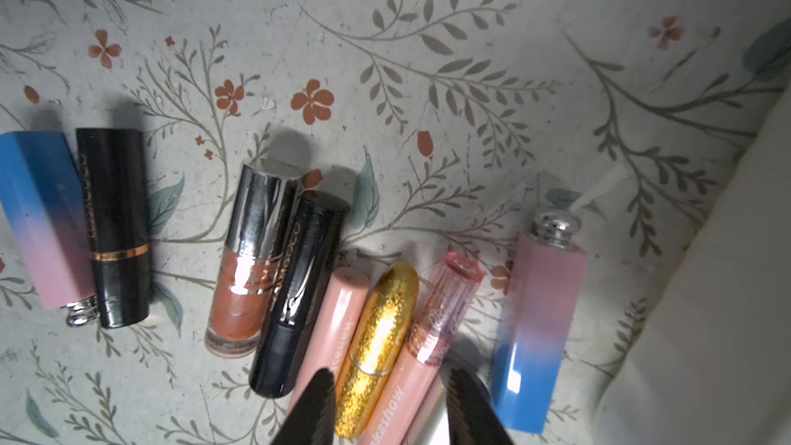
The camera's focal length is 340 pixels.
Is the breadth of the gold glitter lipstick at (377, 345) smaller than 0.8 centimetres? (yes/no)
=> No
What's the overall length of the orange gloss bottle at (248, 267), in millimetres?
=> 76 millimetres
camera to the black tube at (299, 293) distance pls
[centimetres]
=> 13.5 centimetres
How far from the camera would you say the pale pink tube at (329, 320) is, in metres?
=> 0.139 metres
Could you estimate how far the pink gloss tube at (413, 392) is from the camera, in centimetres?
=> 14.1 centimetres
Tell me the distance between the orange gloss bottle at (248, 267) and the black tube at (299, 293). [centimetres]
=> 2.3 centimetres
